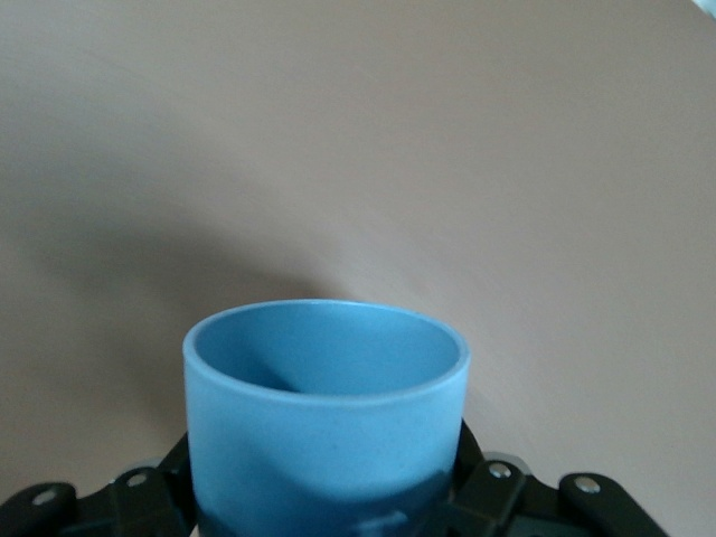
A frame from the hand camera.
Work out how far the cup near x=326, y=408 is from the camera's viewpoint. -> That's 89 mm.
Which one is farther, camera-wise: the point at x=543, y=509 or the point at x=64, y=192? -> That would be the point at x=64, y=192.
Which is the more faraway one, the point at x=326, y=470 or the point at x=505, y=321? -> The point at x=505, y=321 is the farther one.
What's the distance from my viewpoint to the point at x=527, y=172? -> Depth: 243 mm.
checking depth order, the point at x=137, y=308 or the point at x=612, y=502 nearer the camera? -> I'd say the point at x=612, y=502.
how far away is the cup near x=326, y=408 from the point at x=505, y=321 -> Looks like 173 mm.
